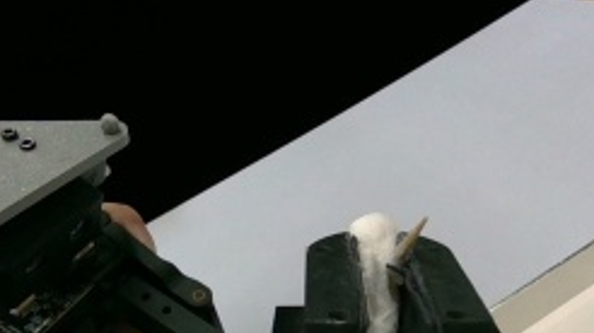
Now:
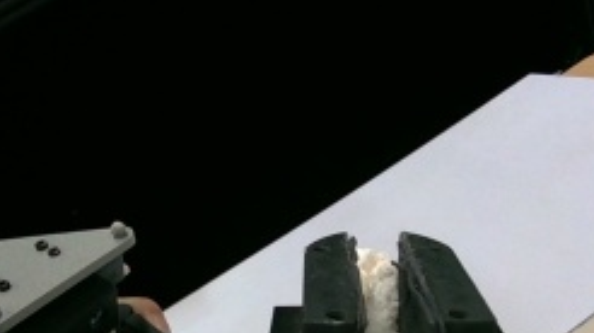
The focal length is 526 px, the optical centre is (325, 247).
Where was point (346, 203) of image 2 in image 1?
[333, 124]
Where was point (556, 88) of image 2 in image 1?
[566, 10]
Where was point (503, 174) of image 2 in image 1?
[505, 97]
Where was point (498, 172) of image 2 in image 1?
[500, 95]
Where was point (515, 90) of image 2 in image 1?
[521, 12]
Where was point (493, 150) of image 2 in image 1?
[495, 72]
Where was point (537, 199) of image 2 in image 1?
[540, 122]
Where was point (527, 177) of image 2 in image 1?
[531, 100]
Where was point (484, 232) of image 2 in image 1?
[482, 155]
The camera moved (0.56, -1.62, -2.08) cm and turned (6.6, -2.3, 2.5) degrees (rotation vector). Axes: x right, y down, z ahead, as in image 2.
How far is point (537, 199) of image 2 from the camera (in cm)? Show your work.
Match in image 1: (540, 122)
Lens distortion: small
With the camera's turn undone = (540, 122) rotated by (-6.6, 2.3, -2.5) degrees = (556, 173)
Disparity in y = 173 - 199 = -26 px
Pixels from centre = 173 - 247 = -74 px
Depth = (focal length · move down - pixels from centre · move ahead) / disparity = (526 · (-1.62) - (-74) · (-2.08)) / (-26) = (-852.12 - 153.92) / (-26) = -1006.04 / (-26) = 38.7 cm
